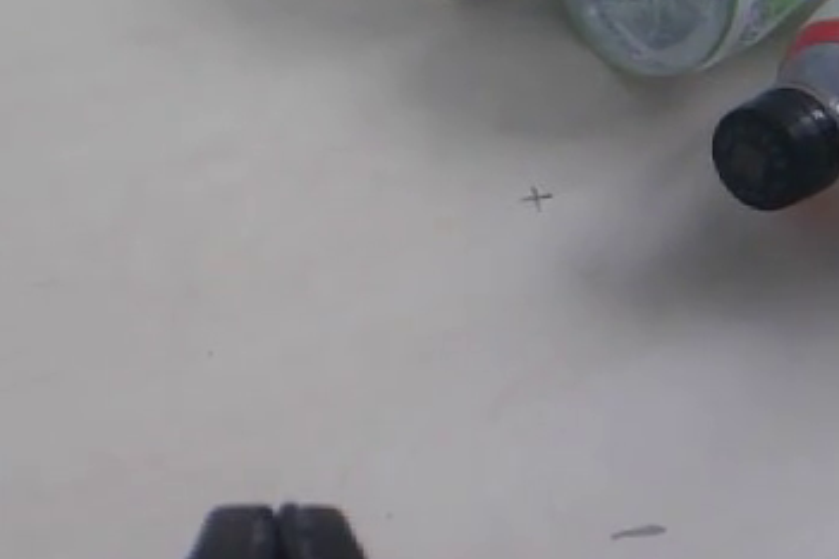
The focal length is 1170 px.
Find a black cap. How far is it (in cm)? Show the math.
Pixel: (775, 151)
Edge pixels: (753, 98), (803, 198)
Size in the image = √((803 − 753)² + (198 − 98)²) = 112 px
Real size ≈ 3.0 cm
Distance from the camera = focal length × real size / size in the image = 1170 × 3.0 / 112 = 31.3 cm
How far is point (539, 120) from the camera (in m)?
0.367
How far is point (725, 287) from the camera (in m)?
0.333
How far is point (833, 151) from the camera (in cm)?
30.9
